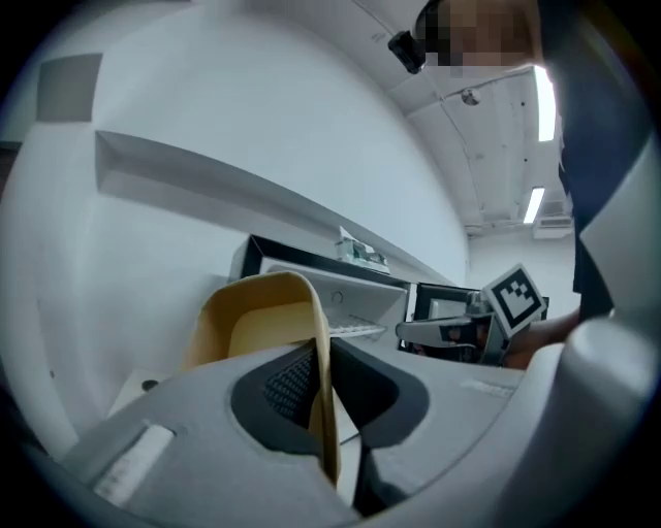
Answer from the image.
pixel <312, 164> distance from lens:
53 centimeters
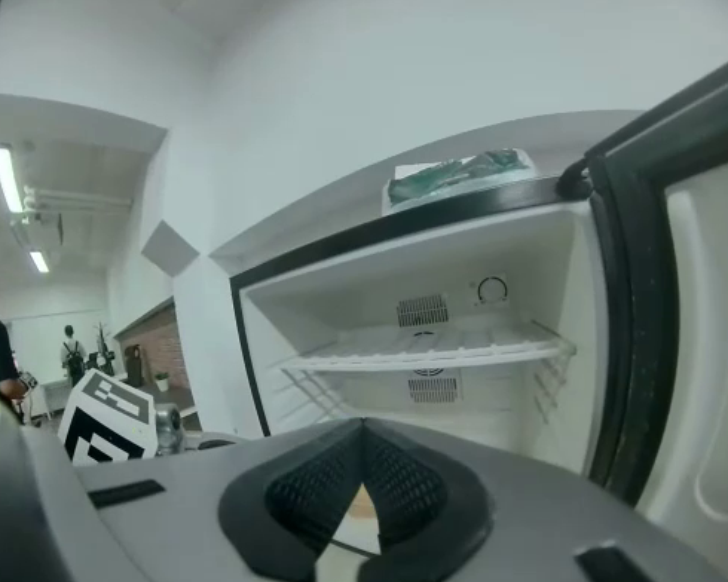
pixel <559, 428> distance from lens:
17 centimeters
